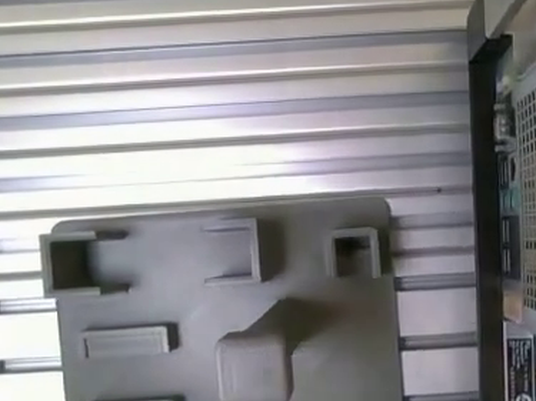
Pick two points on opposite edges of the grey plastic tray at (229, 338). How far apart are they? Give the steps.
Actual size ≈ 21.5 cm
Edge pixels: (65, 378), (397, 350)
Size in the image = √((397 - 65)² + (378 - 350)²) = 333 px
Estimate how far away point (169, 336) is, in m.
0.35
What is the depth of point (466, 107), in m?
0.36
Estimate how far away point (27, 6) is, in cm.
36.3
